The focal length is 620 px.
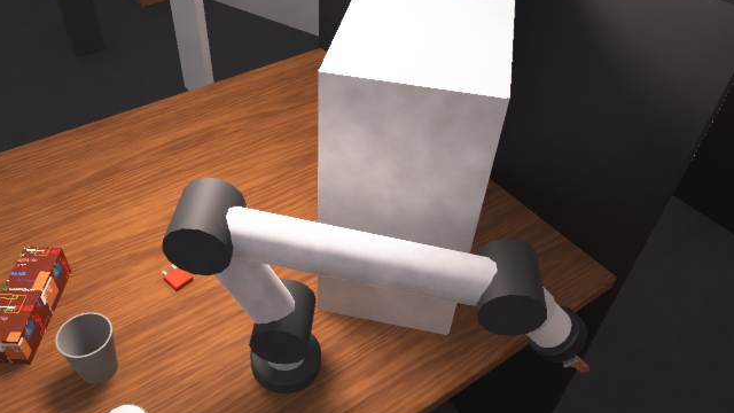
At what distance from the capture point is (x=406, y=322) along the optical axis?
114.7 centimetres

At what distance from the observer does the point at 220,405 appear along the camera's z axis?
40.08 inches

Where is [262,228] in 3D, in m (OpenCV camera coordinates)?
(-0.141, 0.030, 0.830)

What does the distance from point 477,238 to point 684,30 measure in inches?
21.68

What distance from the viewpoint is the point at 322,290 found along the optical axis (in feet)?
3.71

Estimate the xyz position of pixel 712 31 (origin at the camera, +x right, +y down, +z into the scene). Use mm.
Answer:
(509, -257, 943)

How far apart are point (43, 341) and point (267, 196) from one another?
1.766 feet

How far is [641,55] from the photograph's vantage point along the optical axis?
1048 mm

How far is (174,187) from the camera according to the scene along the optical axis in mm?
1396

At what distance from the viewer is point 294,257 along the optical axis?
0.83 metres

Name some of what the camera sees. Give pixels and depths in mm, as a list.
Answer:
- charger (178, 278): 1189 mm
- box (24, 306): 1052 mm
- cup (86, 341): 1042 mm

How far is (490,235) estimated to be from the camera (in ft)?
4.40

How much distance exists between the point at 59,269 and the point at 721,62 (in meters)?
1.17

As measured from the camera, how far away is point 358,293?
1115 millimetres
